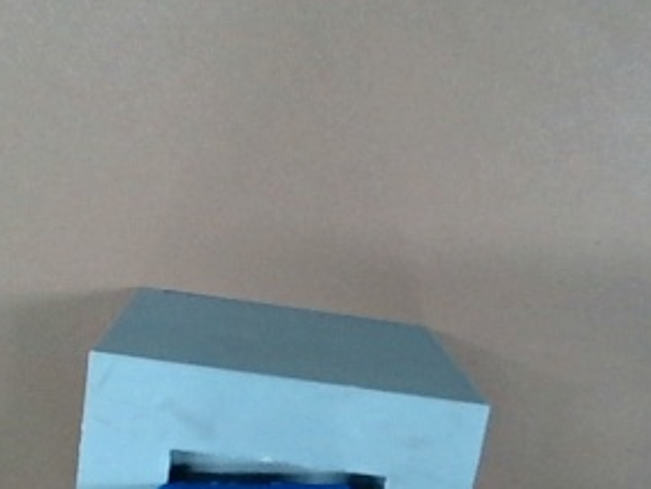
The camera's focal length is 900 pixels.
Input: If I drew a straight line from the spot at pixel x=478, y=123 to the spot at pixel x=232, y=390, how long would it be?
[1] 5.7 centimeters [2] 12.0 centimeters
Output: 2
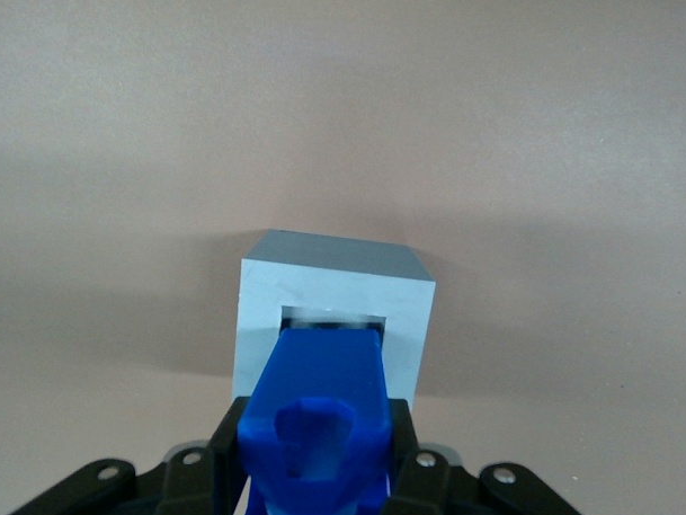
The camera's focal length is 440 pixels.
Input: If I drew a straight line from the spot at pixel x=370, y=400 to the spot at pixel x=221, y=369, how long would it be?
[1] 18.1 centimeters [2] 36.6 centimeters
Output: 1
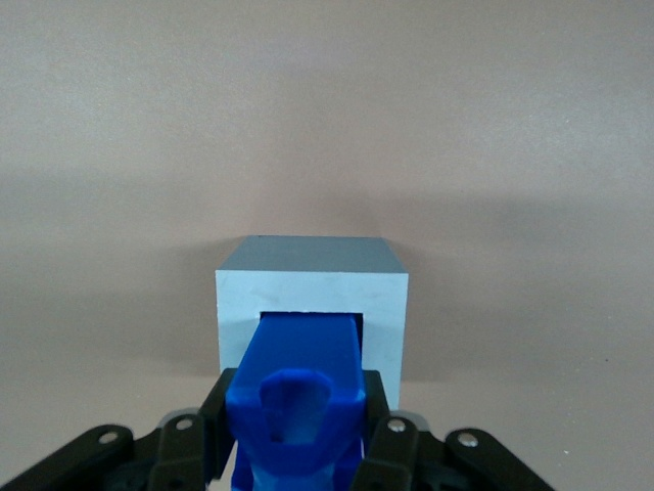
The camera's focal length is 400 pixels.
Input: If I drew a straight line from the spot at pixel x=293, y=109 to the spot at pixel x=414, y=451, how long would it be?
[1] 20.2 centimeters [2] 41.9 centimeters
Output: 1
